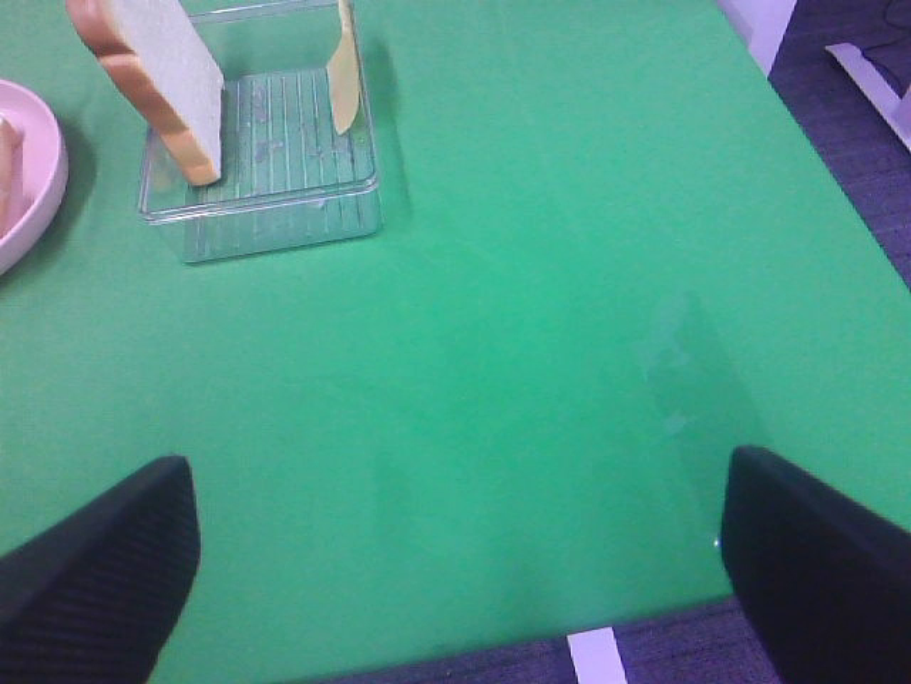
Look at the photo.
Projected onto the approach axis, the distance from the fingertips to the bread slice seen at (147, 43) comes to 32.5 cm.
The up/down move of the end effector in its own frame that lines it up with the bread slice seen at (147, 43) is 7.2 cm up.
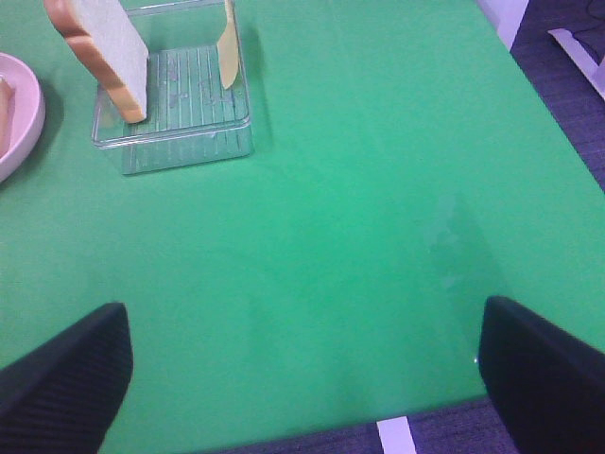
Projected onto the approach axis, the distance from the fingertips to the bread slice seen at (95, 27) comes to 32.1 cm.
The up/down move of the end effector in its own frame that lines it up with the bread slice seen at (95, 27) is 7.3 cm up.
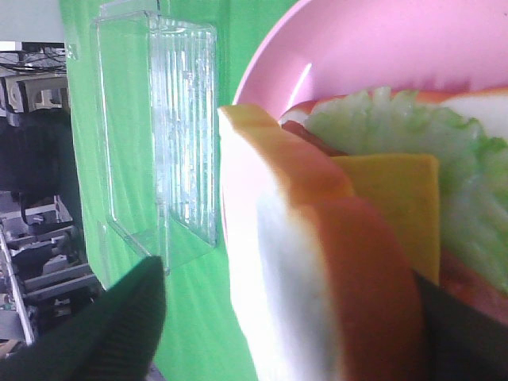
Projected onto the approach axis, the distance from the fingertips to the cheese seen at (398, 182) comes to 0.8 cm.
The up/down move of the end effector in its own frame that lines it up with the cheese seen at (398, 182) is 2.8 cm up.
